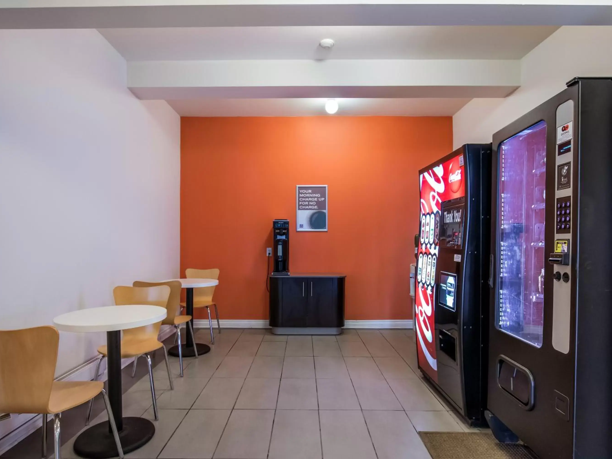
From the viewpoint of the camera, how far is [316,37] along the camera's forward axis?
10.3 feet

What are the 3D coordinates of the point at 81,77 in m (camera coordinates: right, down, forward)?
(-1.86, -1.26, 2.89)

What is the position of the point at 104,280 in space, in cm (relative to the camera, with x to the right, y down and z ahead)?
(-185, 47, 321)

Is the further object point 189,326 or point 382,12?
point 189,326

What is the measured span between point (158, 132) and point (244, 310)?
2741 mm

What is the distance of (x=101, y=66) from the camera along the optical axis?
315 cm

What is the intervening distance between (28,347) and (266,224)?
3.81 m

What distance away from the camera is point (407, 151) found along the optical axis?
5.32 meters

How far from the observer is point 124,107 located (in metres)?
3.57

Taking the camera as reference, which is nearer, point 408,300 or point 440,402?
point 440,402

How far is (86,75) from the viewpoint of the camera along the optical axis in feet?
9.67

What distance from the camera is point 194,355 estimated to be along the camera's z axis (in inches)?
156

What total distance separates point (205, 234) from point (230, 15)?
12.6ft

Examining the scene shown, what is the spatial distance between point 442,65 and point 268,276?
348cm

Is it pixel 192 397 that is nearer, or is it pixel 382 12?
pixel 382 12

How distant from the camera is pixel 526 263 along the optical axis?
2236mm

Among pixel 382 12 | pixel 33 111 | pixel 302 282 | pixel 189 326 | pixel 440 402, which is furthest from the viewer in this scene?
pixel 302 282

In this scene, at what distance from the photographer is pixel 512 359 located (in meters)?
2.12

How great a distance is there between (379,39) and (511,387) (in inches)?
114

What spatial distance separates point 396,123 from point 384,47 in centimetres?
211

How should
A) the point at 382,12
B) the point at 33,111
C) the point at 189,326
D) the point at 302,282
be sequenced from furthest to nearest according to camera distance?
the point at 302,282
the point at 189,326
the point at 33,111
the point at 382,12

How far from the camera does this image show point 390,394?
10.0 ft

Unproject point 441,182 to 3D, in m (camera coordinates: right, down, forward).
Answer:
(1.14, -0.39, 3.00)
